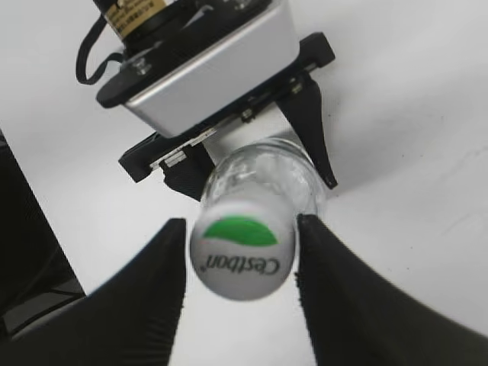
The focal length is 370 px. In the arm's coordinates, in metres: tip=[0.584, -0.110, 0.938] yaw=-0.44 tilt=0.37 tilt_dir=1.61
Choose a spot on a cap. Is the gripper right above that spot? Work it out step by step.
Cap: at (242, 255)
Going straight down, the gripper lands at: (242, 247)
Error right in the image ≈ 0.002 m
Error up in the image ≈ 0.002 m
Image right, in the arm's axes = (cos(yaw), sin(yaw)) = (cos(-0.44), sin(-0.44)) = (0.905, -0.426)
Image up, in the arm's axes = (-sin(yaw), cos(yaw)) = (0.426, 0.905)
Move = error right × image right + error up × image up = 0.002 × (0.905, -0.426) + 0.002 × (0.426, 0.905) = (0.003, 0.001) m
Goal = tip + move = (0.584, -0.110) + (0.003, 0.001) = (0.587, -0.109) m
Length of the move = √(0.003² + 0.001²) = 0.003 m
Lined up (within 0.02 m)? 0.003 < 0.02, so yes
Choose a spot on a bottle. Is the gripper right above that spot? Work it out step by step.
Bottle: at (263, 175)
Going straight down, the gripper lands at: (242, 247)
Error right in the image ≈ 0.003 m
Error up in the image ≈ 0.019 m
Image right, in the arm's axes = (cos(yaw), sin(yaw)) = (cos(-0.44), sin(-0.44)) = (0.905, -0.426)
Image up, in the arm's axes = (-sin(yaw), cos(yaw)) = (0.426, 0.905)
Move = error right × image right + error up × image up = 0.003 × (0.905, -0.426) + 0.019 × (0.426, 0.905) = (0.011, 0.016) m
Goal = tip + move = (0.584, -0.110) + (0.011, 0.016) = (0.595, -0.094) m
Length of the move = √(0.011² + 0.016²) = 0.019 m
Lined up (within 0.02 m)? 0.019 < 0.02, so yes
